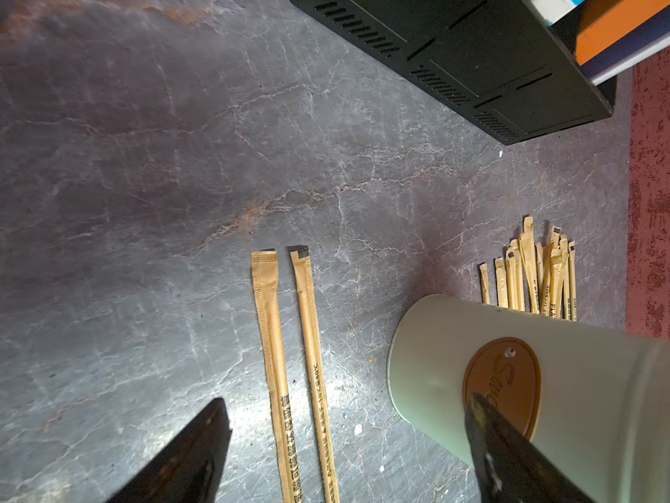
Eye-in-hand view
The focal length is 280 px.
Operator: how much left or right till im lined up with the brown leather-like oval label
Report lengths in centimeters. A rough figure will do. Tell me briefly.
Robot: Roughly 8 cm right for the brown leather-like oval label.
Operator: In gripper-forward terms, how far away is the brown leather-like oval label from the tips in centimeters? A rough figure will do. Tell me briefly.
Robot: About 5 cm, forward only.
